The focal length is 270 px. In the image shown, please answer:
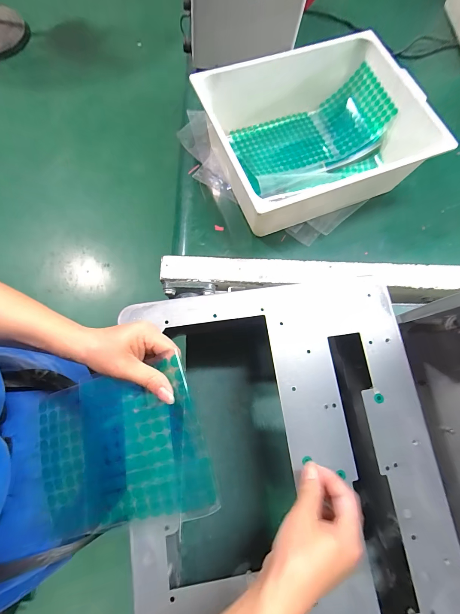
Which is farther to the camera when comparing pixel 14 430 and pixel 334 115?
pixel 334 115

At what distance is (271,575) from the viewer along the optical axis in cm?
20.5

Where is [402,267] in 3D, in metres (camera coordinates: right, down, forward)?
(0.319, -0.073, 0.508)

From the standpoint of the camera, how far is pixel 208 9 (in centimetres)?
60.1

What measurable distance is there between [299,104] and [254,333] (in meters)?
0.480

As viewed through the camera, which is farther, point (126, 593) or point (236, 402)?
point (126, 593)

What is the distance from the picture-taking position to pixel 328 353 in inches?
13.08

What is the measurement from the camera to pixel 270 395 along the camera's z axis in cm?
43.7

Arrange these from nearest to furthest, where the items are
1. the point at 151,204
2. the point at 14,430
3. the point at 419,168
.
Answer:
the point at 14,430 < the point at 419,168 < the point at 151,204

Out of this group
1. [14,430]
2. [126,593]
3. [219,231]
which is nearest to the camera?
[14,430]

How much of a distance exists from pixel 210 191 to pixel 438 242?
1.481ft

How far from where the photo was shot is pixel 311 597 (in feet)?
0.649

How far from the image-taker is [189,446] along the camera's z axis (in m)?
0.239

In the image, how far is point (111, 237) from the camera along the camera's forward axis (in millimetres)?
1543

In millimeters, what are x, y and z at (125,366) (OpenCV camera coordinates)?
(-94, 54, 243)

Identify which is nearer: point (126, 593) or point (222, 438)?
point (222, 438)

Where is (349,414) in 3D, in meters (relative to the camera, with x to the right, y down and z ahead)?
(0.190, 0.172, 0.428)

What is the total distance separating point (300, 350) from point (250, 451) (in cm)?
20.1

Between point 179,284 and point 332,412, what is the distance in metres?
0.313

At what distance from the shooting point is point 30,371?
0.350 meters

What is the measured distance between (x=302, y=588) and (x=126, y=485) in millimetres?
163

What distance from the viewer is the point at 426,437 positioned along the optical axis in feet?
1.039

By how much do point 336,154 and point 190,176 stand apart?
0.300 m
